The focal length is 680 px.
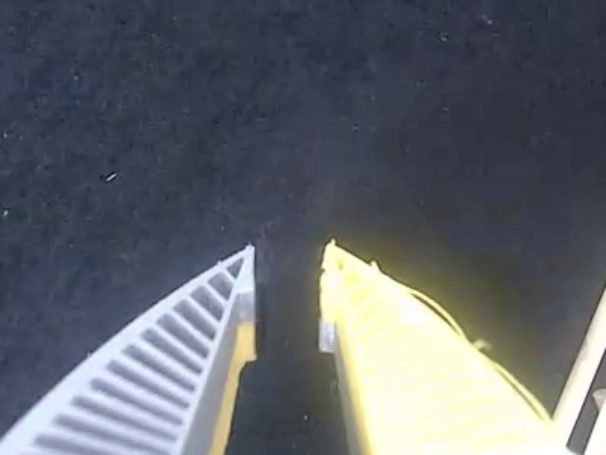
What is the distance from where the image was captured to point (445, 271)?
17.8 cm

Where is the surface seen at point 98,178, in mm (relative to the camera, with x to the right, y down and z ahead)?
(-50, -12, 171)

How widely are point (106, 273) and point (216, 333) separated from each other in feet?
0.236

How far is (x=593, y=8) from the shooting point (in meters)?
0.177

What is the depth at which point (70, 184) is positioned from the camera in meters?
0.170

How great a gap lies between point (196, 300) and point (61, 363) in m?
0.071

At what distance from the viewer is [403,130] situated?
17.5 centimetres

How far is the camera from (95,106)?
0.169 m

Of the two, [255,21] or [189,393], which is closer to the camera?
[189,393]

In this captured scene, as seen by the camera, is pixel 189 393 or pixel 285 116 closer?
pixel 189 393

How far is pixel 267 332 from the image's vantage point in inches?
6.90

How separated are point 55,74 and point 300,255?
0.075m

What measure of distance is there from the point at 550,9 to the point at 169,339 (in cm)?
13.3

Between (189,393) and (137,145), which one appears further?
(137,145)

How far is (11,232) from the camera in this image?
170mm

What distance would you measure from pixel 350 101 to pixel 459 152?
1.24 inches

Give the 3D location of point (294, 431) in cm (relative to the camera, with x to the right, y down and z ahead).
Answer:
(-0.2, 5.1, 17.7)

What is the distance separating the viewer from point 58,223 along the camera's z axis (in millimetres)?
171

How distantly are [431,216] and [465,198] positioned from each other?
0.010 m

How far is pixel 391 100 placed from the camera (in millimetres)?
175

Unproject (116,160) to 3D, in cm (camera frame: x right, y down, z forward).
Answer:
(-4.6, -1.7, 17.1)
